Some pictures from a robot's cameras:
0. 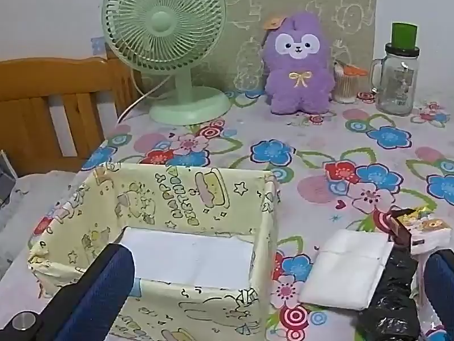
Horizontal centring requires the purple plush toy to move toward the left.
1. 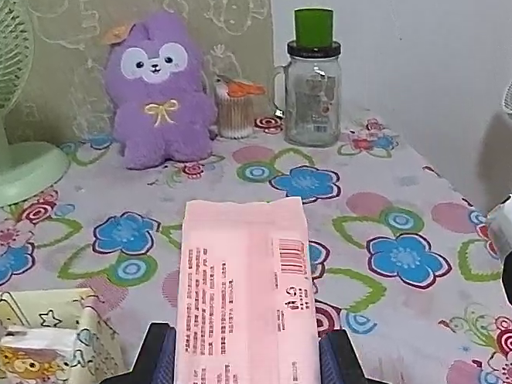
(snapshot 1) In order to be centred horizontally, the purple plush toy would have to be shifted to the right.
